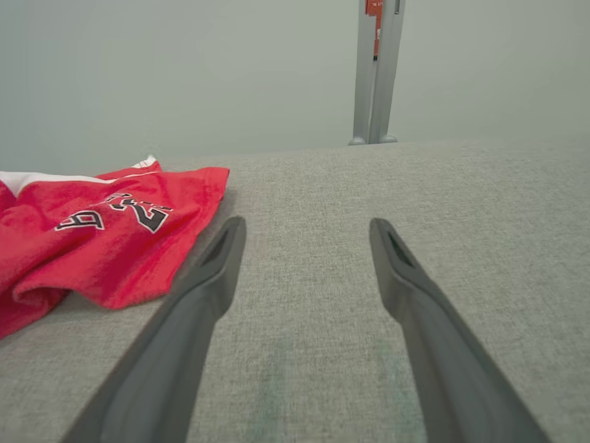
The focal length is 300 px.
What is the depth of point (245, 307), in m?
0.160
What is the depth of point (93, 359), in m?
0.143
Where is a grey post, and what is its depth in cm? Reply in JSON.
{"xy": [375, 74], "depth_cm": 57.3}
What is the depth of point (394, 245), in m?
0.092
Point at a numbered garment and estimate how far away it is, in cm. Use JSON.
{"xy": [46, 245], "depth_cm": 15.4}
